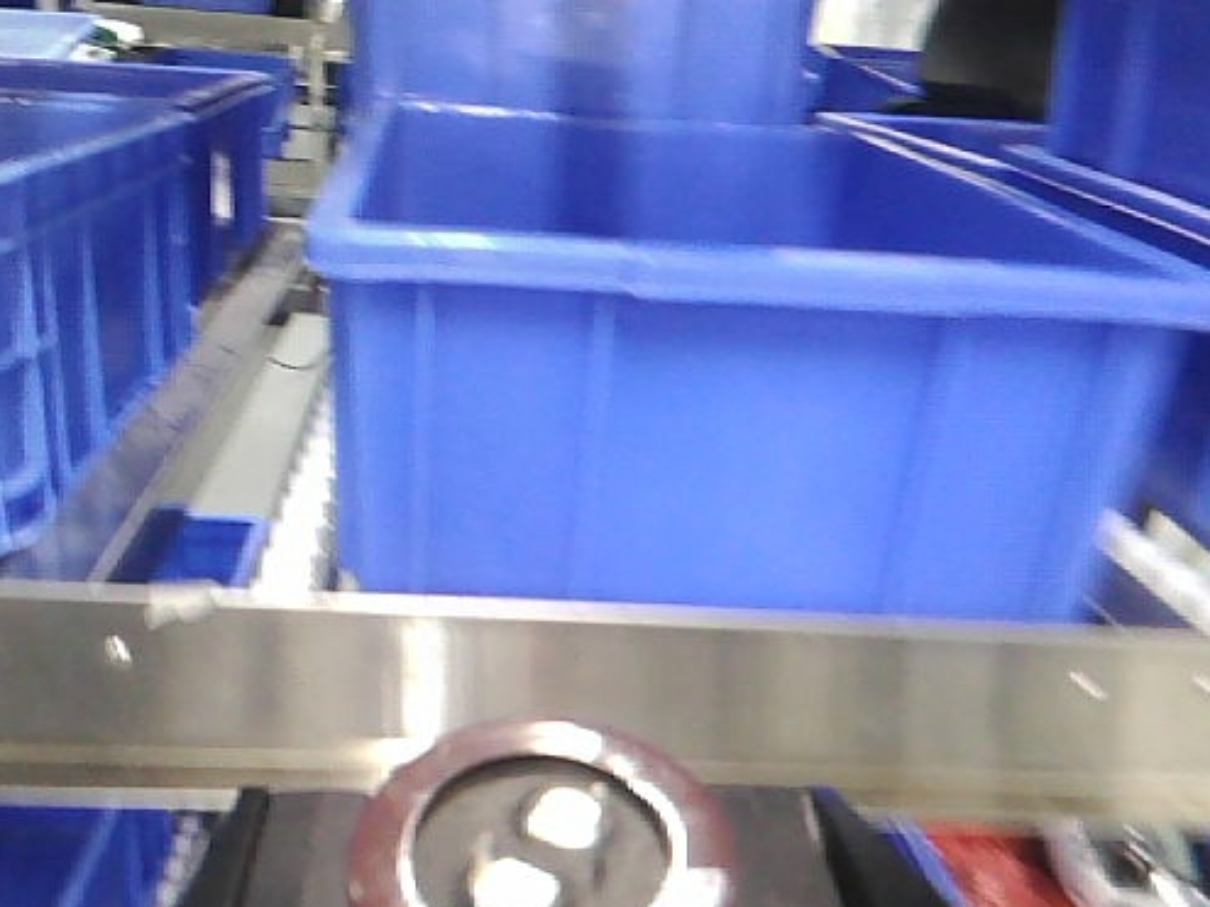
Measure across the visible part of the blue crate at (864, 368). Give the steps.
Physical size ≈ 32.8 cm
Opposite edges: (337, 345), (1168, 382)
Size in the image = √((1168 - 337)² + (382 - 345)²) = 832 px
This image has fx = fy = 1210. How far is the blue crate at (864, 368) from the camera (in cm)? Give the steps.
Depth = focal length · physical size / size in the image = 1210 · 32.8 / 832 = 47.7 cm
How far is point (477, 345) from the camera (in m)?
0.47
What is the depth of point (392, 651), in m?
0.48
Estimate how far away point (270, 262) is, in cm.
112.9
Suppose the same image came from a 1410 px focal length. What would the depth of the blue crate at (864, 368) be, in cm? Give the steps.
Depth = focal length · physical size / size in the image = 1410 · 32.8 / 832 = 55.6 cm
